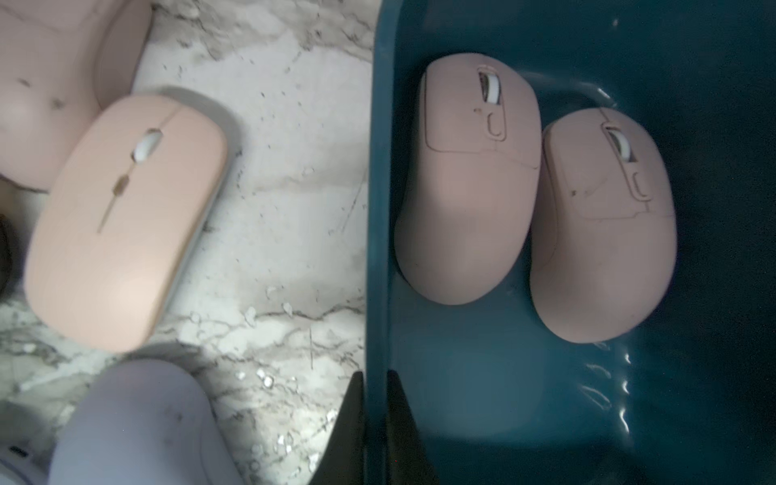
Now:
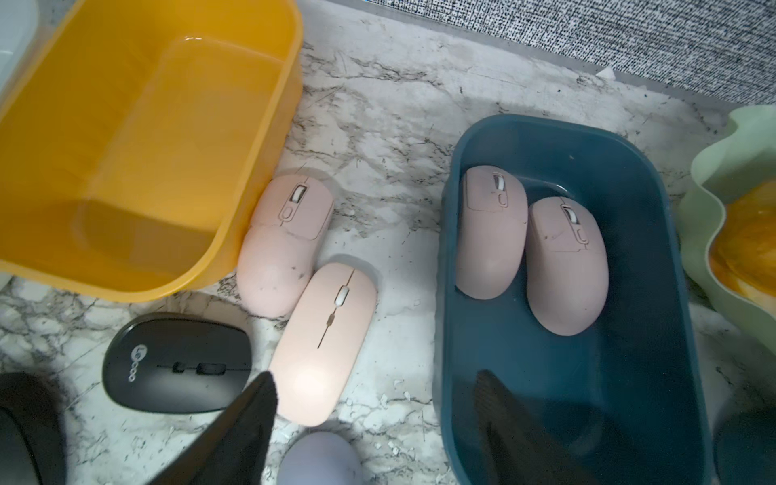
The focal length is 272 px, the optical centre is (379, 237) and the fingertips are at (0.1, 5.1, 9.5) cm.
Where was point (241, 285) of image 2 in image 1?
out of view
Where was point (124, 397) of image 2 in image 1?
out of view
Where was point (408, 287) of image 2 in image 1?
[294, 146]
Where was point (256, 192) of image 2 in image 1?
out of view
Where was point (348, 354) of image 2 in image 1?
[163, 244]
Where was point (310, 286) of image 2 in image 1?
[94, 129]
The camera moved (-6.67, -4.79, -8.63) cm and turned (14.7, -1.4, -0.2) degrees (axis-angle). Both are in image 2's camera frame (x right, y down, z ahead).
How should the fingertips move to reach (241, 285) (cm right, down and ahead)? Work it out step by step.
Match in image 1: out of view, so can't triangulate
Depth ≈ 20.5 cm
Right of the camera ≈ -10.4 cm
Down from the camera ≈ 3.4 cm
Offset = (right, down, depth) - fingertips = (-10.4, 3.4, 20.5) - (0.1, 5.1, 9.5) = (-10.5, -1.7, 11.0) cm
Between the fingers? no
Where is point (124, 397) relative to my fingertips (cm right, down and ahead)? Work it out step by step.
Match in image 1: out of view, so can't triangulate
Depth ≈ 17.4 cm
Right of the camera ≈ -16.3 cm
Down from the camera ≈ 9.6 cm
Offset = (right, down, depth) - fingertips = (-16.3, 9.6, 17.4) - (0.1, 5.1, 9.5) = (-16.4, 4.5, 7.9) cm
Between the fingers? no
